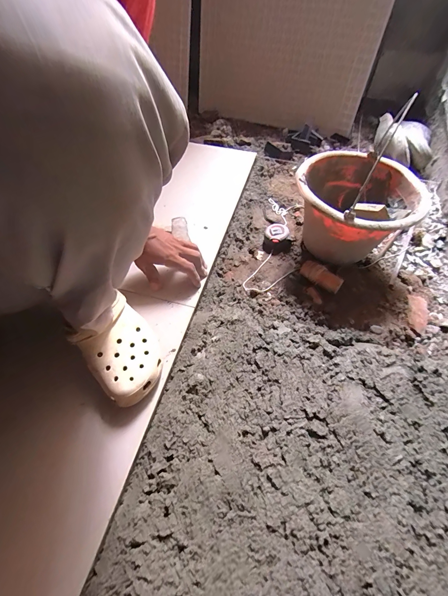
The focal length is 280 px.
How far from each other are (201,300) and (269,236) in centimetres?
23.7

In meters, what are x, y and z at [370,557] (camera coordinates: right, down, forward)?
(0.172, 0.306, 0.326)

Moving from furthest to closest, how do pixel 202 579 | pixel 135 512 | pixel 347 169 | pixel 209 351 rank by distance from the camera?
pixel 347 169 > pixel 209 351 > pixel 135 512 > pixel 202 579

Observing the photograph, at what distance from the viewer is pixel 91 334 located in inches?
16.14

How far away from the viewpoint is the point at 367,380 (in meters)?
0.45

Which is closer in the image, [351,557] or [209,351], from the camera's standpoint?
[351,557]

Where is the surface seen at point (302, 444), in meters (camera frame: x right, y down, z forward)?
(0.113, 0.212, 0.402)

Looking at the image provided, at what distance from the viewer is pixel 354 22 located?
2.709ft

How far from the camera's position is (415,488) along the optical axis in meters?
0.37

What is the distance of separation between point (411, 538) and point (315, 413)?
0.560 feet

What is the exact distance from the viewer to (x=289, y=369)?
1.521 feet

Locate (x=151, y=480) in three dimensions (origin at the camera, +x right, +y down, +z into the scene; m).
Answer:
(-0.098, 0.247, 0.374)

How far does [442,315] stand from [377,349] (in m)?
0.20

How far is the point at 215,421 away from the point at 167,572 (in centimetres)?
17.2

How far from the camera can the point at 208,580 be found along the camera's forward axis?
0.32 m

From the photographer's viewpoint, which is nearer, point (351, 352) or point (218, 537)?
point (218, 537)

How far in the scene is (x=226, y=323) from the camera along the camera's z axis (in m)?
0.51

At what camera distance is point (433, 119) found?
2.835ft

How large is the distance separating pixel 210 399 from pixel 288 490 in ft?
0.53

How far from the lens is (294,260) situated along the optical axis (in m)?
0.65

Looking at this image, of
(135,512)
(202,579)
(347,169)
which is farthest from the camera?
(347,169)

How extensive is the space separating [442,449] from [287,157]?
0.85m

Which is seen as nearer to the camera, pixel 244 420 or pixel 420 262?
pixel 244 420
